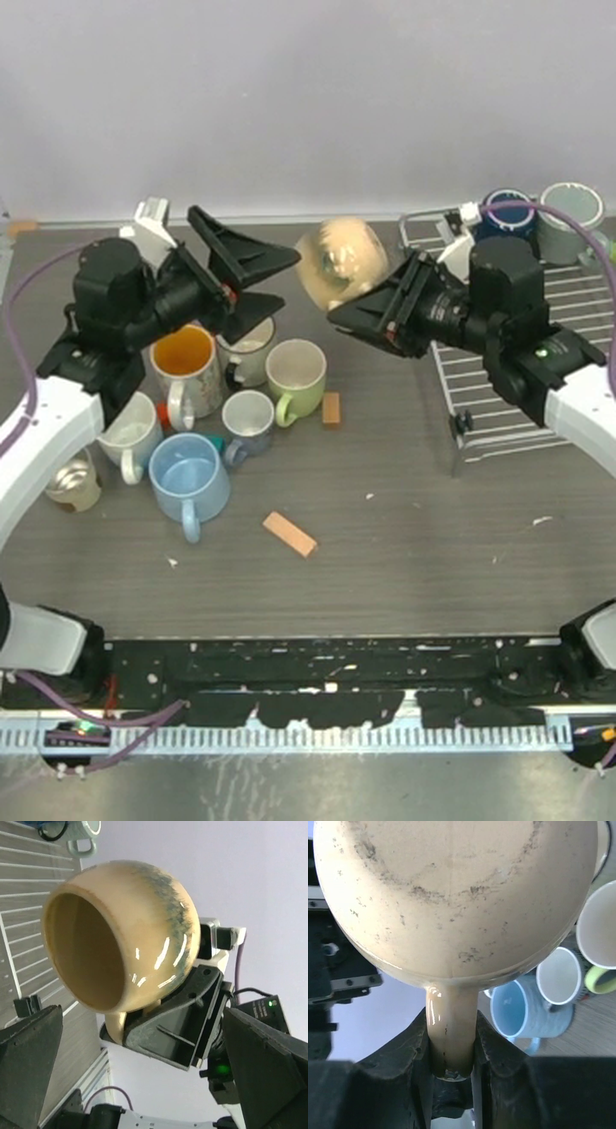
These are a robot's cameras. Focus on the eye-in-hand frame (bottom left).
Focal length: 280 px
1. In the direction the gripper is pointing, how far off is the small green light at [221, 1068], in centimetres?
5.3 cm
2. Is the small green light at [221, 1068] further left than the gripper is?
no
